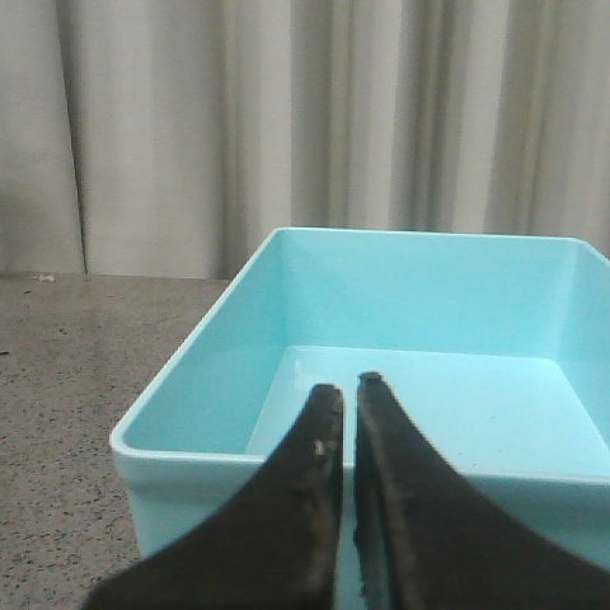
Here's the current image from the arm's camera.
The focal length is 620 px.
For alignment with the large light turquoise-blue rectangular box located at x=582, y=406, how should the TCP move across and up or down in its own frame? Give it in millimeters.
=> right: 160 millimeters / down: 153 millimeters
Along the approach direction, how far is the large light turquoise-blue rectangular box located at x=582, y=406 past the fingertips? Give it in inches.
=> 10.3 inches
